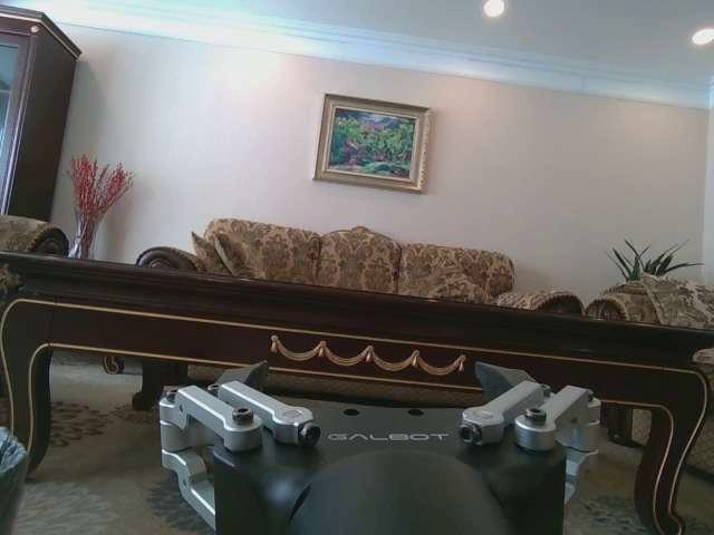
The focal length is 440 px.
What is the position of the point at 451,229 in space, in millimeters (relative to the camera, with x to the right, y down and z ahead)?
(713, -298, 3146)

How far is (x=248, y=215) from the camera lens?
3.080 m

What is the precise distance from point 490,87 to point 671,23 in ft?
3.730

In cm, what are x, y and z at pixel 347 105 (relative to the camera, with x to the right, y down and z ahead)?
(-3.3, -119.9, 316.5)

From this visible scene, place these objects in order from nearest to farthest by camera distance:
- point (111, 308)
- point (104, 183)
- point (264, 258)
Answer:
point (111, 308) → point (264, 258) → point (104, 183)

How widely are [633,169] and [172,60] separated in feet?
11.461

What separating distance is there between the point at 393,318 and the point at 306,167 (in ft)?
7.625

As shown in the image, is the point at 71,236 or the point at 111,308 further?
the point at 71,236

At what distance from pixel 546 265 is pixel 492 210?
21.99 inches

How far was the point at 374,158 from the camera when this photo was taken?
3.154m

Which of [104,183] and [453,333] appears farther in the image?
[104,183]

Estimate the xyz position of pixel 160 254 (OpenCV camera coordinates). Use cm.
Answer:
(-93.2, -7.7, 211.7)

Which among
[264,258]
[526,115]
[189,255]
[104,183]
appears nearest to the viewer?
[189,255]

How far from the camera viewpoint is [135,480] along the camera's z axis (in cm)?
103.1

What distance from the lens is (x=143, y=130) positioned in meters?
3.078

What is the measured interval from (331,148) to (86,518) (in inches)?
106.17

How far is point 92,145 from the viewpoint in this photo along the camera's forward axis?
304.8 centimetres

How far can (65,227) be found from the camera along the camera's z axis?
2965 millimetres

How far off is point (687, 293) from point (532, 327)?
1.271 metres

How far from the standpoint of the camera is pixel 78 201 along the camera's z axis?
282.1 centimetres

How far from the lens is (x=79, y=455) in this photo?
113.6cm

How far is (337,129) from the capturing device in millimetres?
3151

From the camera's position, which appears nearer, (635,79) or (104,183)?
(104,183)
